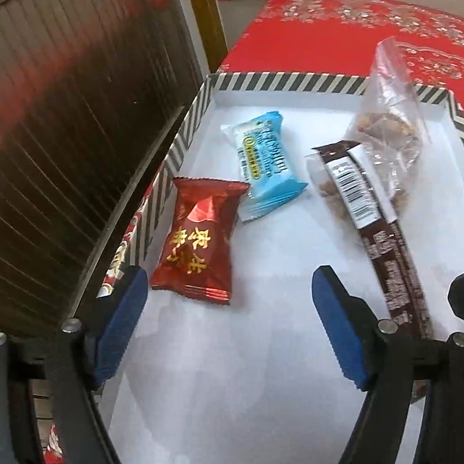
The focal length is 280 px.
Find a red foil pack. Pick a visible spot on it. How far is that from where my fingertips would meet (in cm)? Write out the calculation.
Where the fingertips would meet: pixel (227, 272), depth ≈ 13.1 cm
Red foil pack: pixel (195, 267), depth ≈ 14.4 cm
Forward = object depth − fingertip depth = 14.4 − 13.1 = 1.3 cm
Right of the fingertips ≈ -1.7 cm
Down from the fingertips ≈ 0.1 cm
Distance = √(forward² + right² + down²) = √(1.3² + (-1.7)² + 0.1²) = 2.1 cm
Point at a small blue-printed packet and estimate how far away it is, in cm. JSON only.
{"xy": [263, 158], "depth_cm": 18.2}
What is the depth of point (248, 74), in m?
0.22
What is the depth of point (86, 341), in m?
0.07
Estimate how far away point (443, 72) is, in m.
0.25
